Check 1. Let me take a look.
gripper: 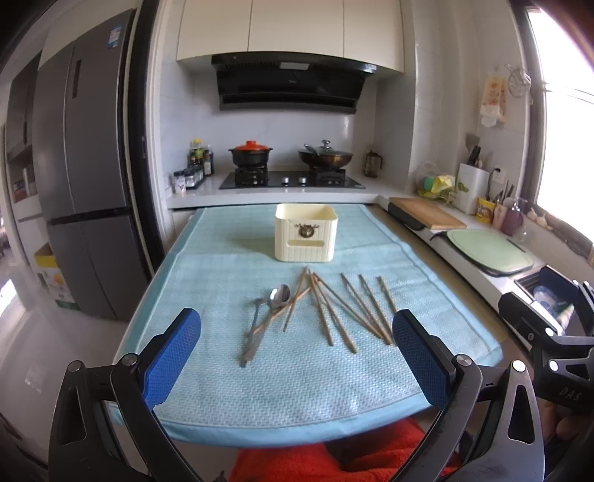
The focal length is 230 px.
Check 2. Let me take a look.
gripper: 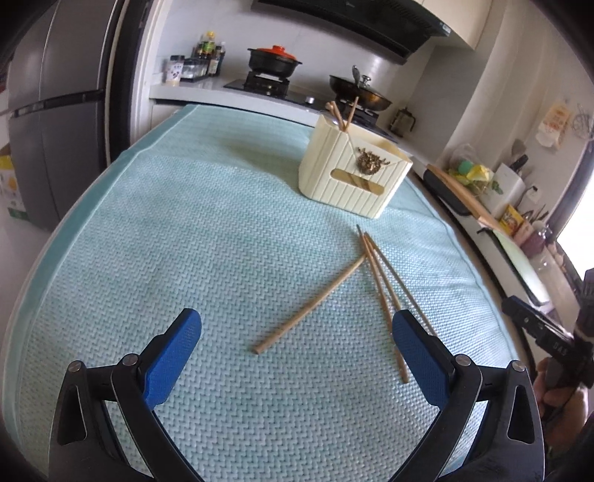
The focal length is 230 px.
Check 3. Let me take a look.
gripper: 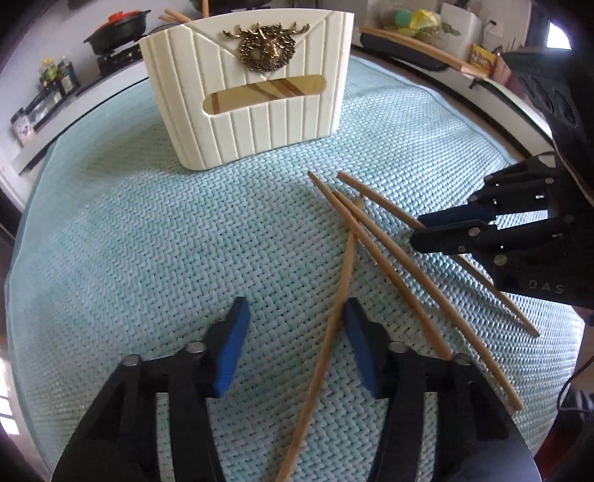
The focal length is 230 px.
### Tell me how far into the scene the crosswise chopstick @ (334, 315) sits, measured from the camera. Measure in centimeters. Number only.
11.9

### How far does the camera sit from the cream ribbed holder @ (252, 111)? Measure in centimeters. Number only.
15.0

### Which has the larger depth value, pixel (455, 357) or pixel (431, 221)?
pixel (431, 221)

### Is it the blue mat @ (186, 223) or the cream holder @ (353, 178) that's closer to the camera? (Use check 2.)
blue mat

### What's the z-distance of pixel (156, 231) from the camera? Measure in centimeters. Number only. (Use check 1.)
93.8

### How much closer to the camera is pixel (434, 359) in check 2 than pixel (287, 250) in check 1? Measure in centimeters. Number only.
54.5

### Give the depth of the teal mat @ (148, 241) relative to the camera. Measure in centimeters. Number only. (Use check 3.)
14.5

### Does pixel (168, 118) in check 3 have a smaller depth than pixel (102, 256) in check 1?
Yes.

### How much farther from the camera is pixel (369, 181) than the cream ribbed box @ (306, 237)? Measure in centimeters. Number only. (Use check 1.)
72.5

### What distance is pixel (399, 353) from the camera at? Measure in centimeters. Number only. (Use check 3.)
7.1

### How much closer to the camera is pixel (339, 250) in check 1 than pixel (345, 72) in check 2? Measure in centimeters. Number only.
31.6

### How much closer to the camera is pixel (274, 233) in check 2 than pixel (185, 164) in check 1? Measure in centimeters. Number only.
92.1

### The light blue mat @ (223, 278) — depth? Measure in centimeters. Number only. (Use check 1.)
54.8

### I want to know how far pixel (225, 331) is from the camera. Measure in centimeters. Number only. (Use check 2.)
17.9

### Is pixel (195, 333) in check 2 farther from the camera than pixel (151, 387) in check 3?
Yes.

